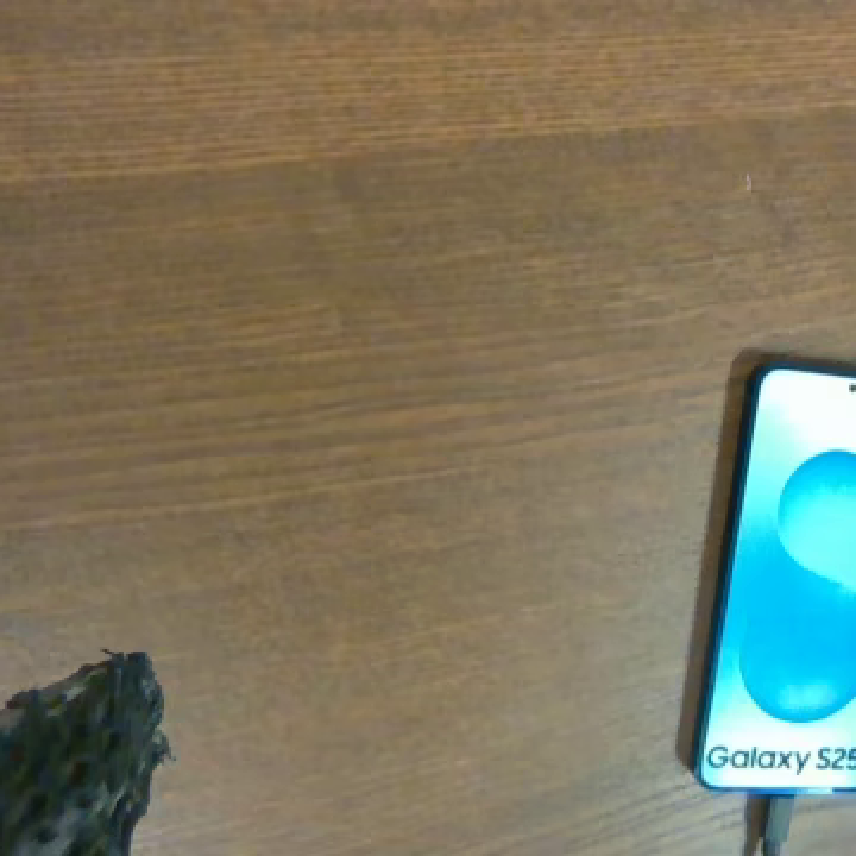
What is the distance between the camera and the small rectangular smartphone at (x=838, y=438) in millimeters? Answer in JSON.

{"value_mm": 279}

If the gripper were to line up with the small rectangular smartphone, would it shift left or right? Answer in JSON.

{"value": "right"}

